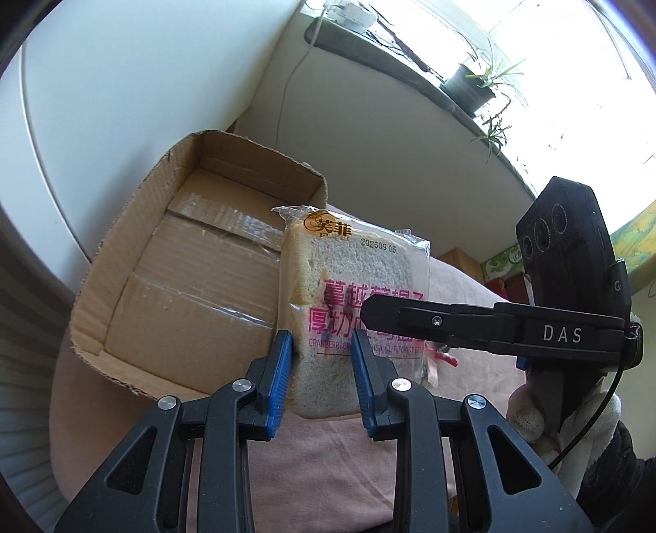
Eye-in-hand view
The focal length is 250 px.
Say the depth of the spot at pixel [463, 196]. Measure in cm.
The depth is 75.2 cm.

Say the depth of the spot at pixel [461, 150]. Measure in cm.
I'd estimate 60.9 cm.

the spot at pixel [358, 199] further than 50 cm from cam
yep

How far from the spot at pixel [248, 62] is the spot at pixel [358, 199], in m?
It comes to 0.582 m.

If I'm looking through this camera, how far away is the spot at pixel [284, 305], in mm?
129 mm from the camera.

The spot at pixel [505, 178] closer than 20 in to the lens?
nope

